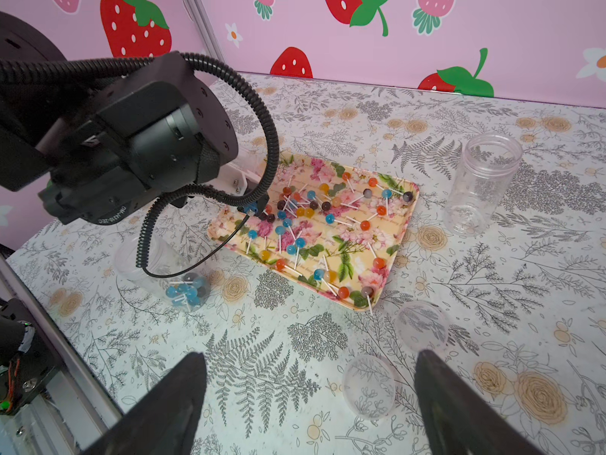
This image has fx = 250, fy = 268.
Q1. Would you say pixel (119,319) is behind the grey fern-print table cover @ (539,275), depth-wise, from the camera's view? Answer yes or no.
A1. Yes

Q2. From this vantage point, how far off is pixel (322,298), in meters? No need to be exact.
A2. 0.34

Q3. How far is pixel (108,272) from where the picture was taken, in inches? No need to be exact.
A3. 18

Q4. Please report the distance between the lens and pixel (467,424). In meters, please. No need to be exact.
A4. 0.07

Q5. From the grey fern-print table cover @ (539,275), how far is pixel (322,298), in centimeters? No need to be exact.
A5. 26

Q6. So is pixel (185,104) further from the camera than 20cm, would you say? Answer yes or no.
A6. No

